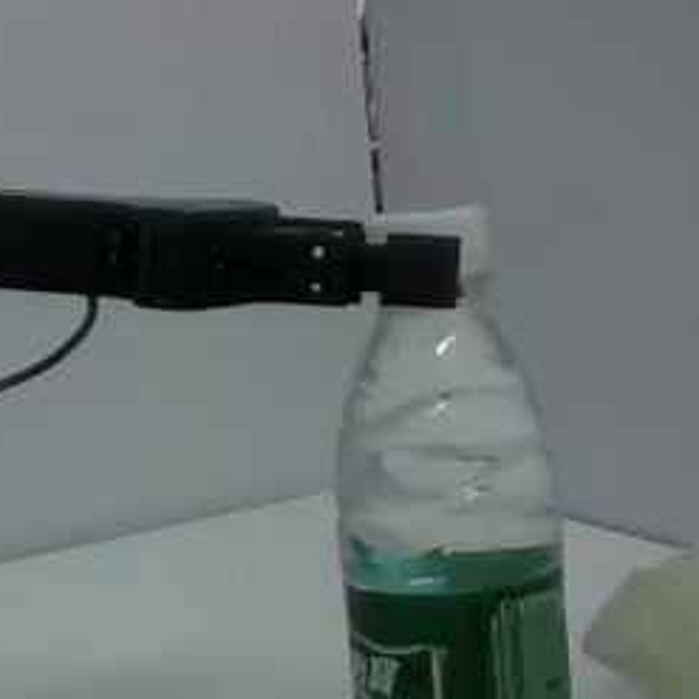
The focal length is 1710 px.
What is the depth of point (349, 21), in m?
0.882
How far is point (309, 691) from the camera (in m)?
0.622
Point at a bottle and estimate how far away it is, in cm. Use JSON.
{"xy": [451, 519], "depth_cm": 42.9}
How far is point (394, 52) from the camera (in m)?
0.865
